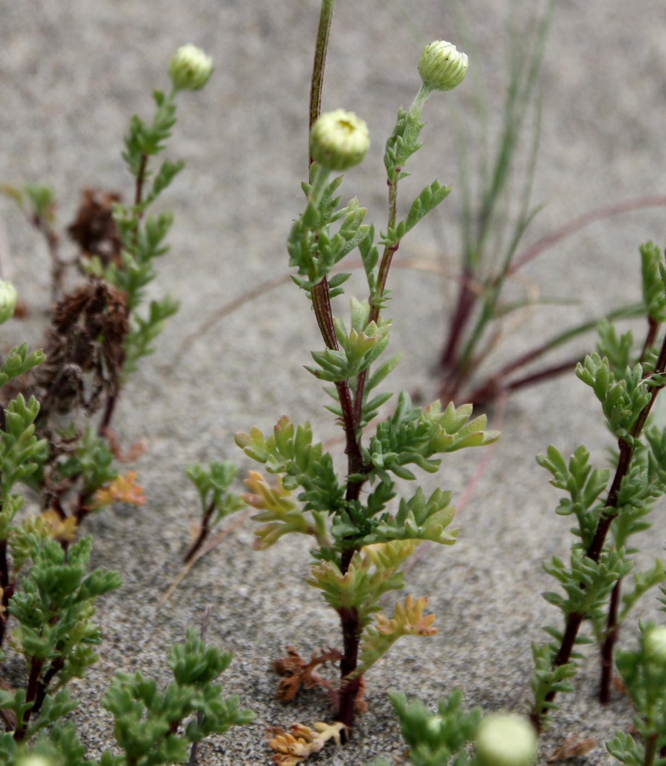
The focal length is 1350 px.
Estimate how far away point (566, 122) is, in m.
0.46
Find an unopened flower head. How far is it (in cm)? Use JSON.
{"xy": [339, 140], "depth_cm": 21.1}
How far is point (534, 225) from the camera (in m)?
0.43
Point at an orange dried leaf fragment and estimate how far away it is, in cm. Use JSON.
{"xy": [120, 492], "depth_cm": 27.3}
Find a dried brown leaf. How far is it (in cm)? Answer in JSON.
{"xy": [97, 226], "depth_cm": 33.5}
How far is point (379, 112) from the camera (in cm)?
44.2
